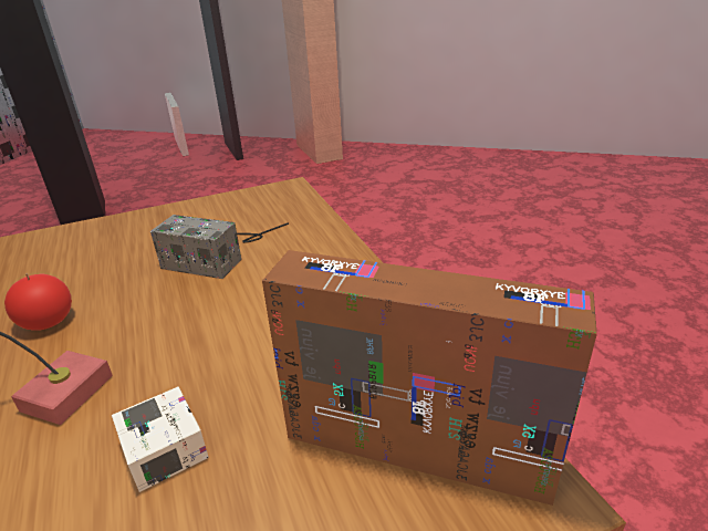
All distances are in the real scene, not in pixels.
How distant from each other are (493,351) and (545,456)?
0.406 feet

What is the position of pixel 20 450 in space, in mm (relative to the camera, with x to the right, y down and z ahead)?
(-373, 207, 583)

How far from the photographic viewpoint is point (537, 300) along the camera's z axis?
1.394ft

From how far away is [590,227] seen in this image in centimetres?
235.3

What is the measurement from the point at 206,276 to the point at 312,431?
408mm

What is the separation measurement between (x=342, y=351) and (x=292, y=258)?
0.100 m

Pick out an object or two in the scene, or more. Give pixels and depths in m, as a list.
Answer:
- box (197, 246): 0.846 m

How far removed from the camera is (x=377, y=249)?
2.270 meters

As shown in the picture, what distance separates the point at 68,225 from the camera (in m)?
1.068

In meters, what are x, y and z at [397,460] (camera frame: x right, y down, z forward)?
(0.045, 0.202, 0.539)

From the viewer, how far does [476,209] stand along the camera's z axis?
8.386 ft

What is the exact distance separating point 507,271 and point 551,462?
1.669 m

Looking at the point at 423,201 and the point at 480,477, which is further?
the point at 423,201

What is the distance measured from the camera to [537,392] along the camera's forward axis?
1.423 ft

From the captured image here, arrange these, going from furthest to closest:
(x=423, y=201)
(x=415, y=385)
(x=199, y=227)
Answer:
1. (x=423, y=201)
2. (x=199, y=227)
3. (x=415, y=385)

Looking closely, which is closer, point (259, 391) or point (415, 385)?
point (415, 385)

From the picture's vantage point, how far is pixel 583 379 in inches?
16.24

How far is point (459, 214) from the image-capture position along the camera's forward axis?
2.523m
